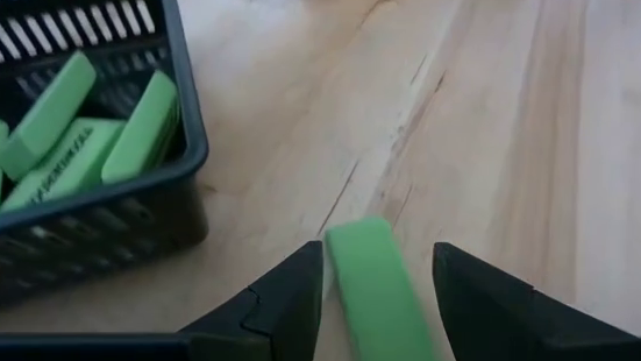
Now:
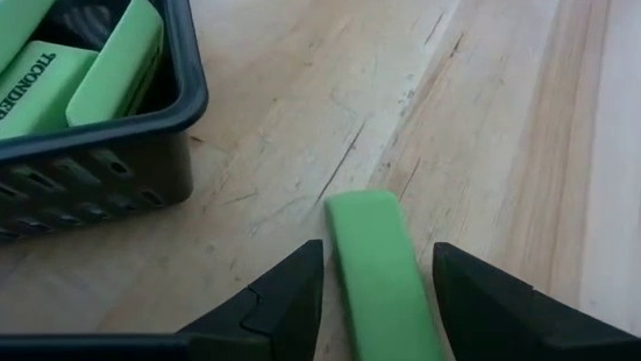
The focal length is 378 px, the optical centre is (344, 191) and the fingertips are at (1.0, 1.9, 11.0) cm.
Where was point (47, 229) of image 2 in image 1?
[87, 274]
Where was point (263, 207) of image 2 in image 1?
[271, 242]
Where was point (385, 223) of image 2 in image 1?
[380, 246]
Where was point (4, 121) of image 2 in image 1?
[53, 187]
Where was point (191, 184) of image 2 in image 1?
[206, 226]
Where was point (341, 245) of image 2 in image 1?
[340, 269]
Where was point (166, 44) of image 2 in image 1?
[180, 109]
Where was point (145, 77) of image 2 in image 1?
[166, 138]
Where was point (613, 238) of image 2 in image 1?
[604, 242]
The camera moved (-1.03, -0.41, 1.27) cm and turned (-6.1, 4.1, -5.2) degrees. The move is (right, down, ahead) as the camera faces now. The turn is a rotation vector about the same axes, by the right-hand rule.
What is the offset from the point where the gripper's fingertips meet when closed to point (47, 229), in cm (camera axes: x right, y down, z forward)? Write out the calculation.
In image 1: (87, 274)
Lens distortion: small
Corrected for the turn = (87, 274) rotated by (6.1, -4.1, 5.2) degrees = (45, 210)
Disparity in y = 210 − 229 = -19 px
Pixels from centre = 210 − 191 = 19 px
Depth = (focal length × move down − pixels from centre × move ahead) / disparity = (378 × (-0.41) − 19 × 1.27) / (-19) = (-154.98 − 24.13) / (-19) = -179.11 / (-19) = 9.4 cm
Right of the camera = (x − centre x) × depth / focal length = (47 − 344) × 9.4 / 378 = -7.4 cm
Down from the camera = (y − centre y) × depth / focal length = (229 − 191) × 9.4 / 378 = 0.9 cm
From the fingertips = (right, down, depth) − fingertips = (-7.4, 0.9, 9.4) − (1.0, 1.9, 11.0) = (-8.4, -1.0, -1.6) cm
Between the fingers? no
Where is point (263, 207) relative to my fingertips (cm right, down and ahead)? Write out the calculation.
In image 1: (271, 242)
Lens distortion: small
Corrected for the turn = (271, 242) rotated by (6.1, -4.1, 5.2) degrees = (241, 194)
Disparity in x = 241 − 263 = -22 px
Pixels from centre = 241 − 344 = -103 px
Depth = (focal length × move right − pixels from centre × move ahead) / disparity = (378 × (-1.03) − (-103) × 1.27) / (-22) = (-389.34 − (-130.81)) / (-22) = -258.53 / (-22) = 11.8 cm
Right of the camera = (x − centre x) × depth / focal length = (263 − 344) × 11.8 / 378 = -2.5 cm
Down from the camera = (y − centre y) × depth / focal length = (207 − 191) × 11.8 / 378 = 0.5 cm
From the fingertips = (right, down, depth) − fingertips = (-2.5, 0.5, 11.8) − (1.0, 1.9, 11.0) = (-3.5, -1.4, 0.8) cm
Between the fingers? maybe
